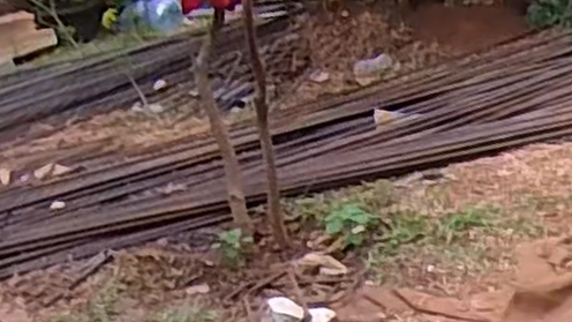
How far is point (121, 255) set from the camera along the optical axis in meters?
1.857

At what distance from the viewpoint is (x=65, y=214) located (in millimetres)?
2069

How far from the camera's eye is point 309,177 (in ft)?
6.775

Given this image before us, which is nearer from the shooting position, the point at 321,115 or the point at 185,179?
the point at 185,179

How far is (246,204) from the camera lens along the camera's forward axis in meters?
1.871

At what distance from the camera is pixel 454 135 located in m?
2.295

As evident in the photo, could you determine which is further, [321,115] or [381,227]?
[321,115]

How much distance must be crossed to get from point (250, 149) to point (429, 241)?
48.8 centimetres

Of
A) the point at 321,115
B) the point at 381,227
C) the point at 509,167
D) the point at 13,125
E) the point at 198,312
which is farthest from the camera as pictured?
the point at 13,125

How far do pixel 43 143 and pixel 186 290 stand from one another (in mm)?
1155

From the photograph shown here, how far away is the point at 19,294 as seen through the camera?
1.742 metres

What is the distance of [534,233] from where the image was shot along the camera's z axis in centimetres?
165.2

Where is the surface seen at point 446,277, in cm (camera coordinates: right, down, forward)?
(30.3, 22.0, 154.2)

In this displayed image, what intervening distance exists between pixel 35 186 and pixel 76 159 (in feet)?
0.752

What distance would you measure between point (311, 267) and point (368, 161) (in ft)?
1.912

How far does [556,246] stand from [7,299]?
1.084m

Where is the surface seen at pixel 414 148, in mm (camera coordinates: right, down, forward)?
(351, -35, 2242)

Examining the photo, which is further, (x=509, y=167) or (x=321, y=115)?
(x=321, y=115)

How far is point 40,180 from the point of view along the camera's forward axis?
7.829 ft

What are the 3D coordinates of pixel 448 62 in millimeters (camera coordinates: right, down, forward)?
(568, -344, 2867)

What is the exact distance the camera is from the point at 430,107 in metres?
2.456

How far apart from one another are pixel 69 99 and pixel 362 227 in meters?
1.418

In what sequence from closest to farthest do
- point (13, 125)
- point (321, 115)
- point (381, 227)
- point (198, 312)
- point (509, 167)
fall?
point (198, 312) < point (381, 227) < point (509, 167) < point (321, 115) < point (13, 125)
